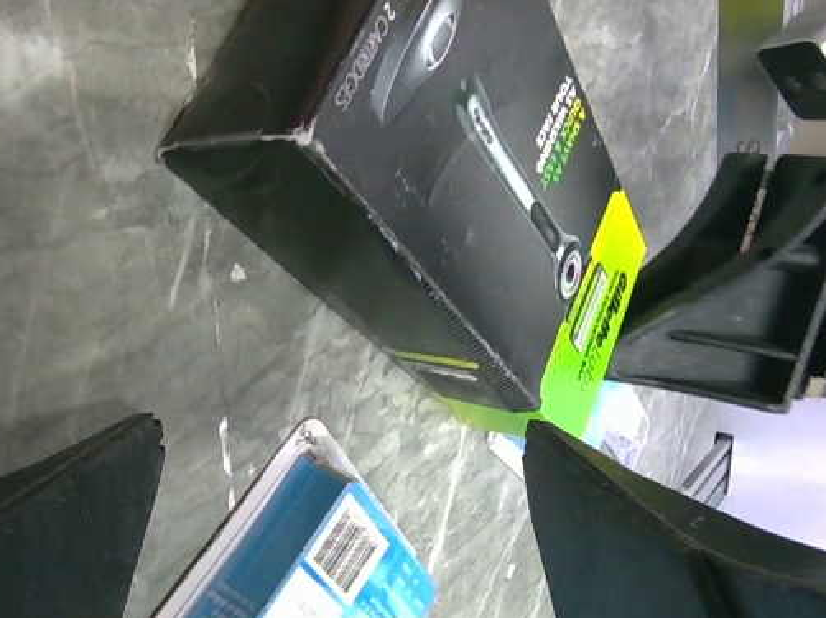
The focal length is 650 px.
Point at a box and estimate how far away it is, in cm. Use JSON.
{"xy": [389, 122], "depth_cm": 14.4}
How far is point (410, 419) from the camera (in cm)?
26.0
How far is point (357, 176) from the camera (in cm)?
13.9
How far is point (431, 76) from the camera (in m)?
0.153
